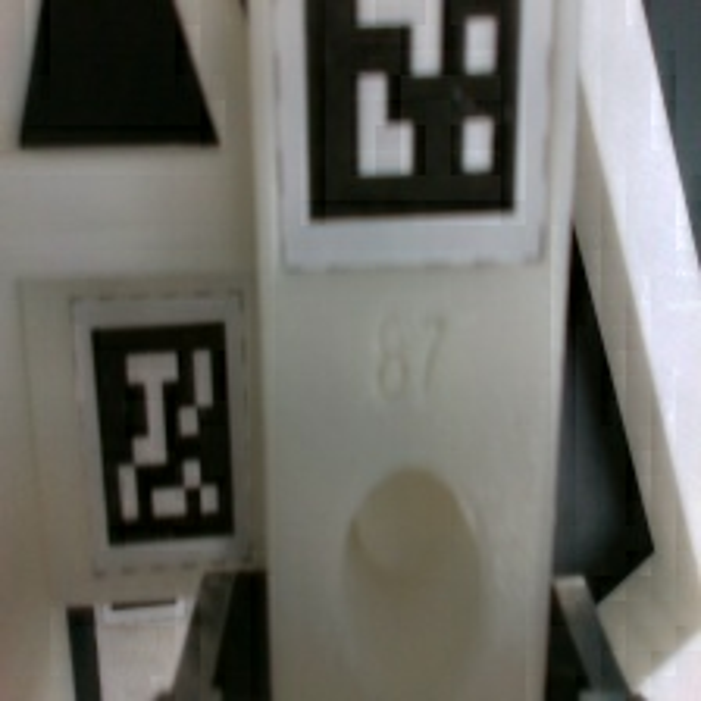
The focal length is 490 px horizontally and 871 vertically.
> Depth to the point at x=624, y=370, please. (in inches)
6.7
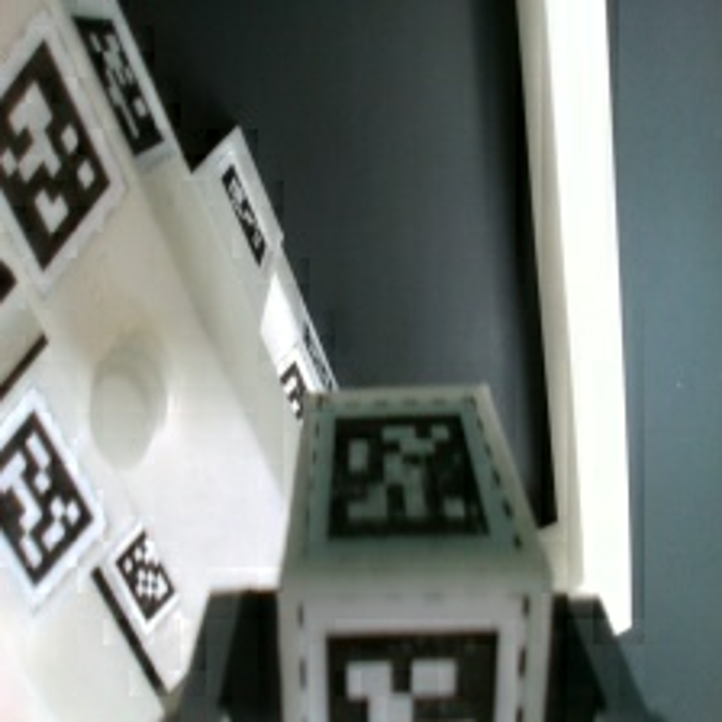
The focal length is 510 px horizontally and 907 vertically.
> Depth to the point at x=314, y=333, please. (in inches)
8.5
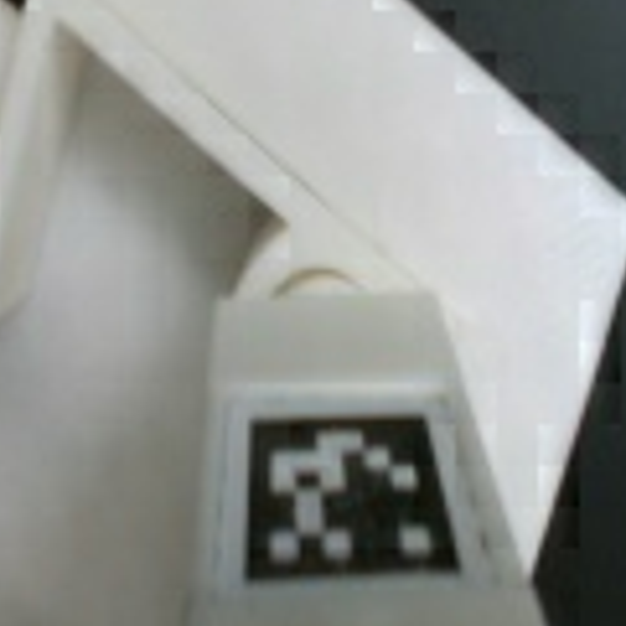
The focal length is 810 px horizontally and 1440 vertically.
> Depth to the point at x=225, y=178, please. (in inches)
6.0
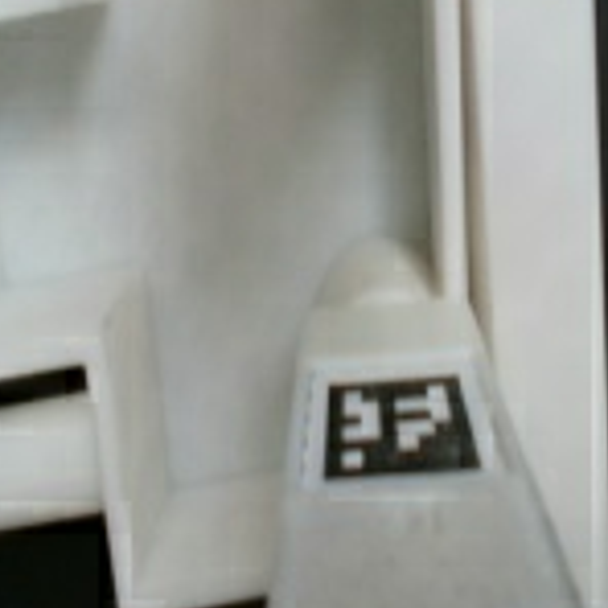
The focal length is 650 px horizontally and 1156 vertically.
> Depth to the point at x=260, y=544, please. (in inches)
5.4
